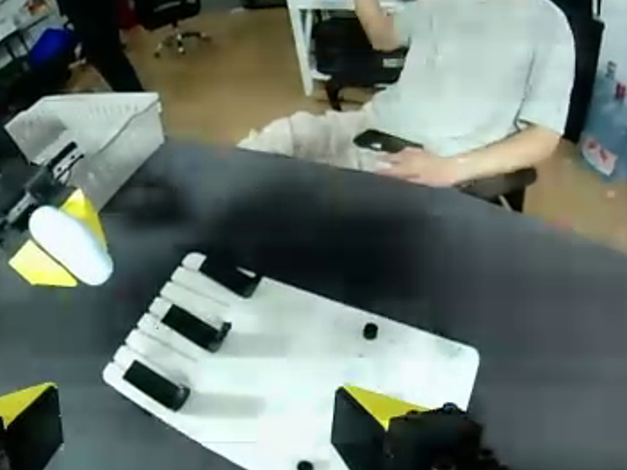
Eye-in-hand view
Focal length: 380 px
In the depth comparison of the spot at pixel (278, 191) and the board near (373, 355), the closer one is the board near (373, 355).
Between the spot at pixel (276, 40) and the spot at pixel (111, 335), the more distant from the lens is the spot at pixel (276, 40).
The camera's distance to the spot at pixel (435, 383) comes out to 10.8in.
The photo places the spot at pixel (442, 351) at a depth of 11.5in.
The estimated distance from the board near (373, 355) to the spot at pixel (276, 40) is 117.7in.
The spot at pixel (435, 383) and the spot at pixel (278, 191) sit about 10.8in from each other.
